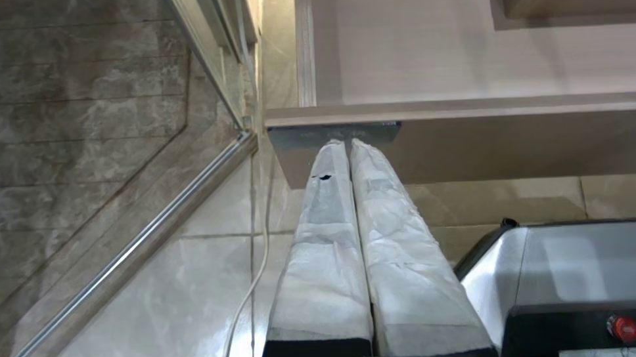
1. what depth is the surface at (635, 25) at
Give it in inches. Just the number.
20.7
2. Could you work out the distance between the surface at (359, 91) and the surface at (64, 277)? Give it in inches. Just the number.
22.5
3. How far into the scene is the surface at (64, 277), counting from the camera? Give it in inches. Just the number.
27.3
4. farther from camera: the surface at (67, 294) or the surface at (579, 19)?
surface at (67, 294)
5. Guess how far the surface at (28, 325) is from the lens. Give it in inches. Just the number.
26.7
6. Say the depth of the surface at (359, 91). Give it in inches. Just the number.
20.2
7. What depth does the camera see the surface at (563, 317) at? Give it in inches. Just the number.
18.4
